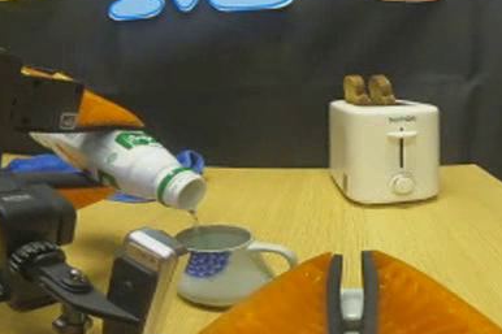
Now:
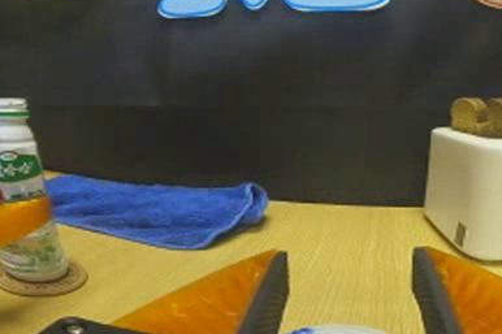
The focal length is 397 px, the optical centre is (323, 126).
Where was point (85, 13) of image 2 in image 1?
[47, 18]
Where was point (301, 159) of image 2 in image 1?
[227, 131]
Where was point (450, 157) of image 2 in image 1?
[339, 124]
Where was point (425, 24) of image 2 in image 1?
[326, 16]
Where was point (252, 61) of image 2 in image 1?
[185, 54]
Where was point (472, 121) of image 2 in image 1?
[354, 94]
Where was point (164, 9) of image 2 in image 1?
[113, 13]
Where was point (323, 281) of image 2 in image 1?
[235, 218]
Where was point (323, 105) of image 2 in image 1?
[242, 87]
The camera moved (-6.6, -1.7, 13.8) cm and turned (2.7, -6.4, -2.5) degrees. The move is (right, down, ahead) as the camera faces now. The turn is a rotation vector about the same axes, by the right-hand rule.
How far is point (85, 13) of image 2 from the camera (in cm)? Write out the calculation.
Match in image 1: (47, 18)
Lens distortion: too large to triangulate
Depth ≈ 62.7 cm
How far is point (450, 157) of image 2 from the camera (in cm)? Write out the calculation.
Match in image 1: (339, 124)
Lens distortion: too large to triangulate
Depth ≈ 46.0 cm
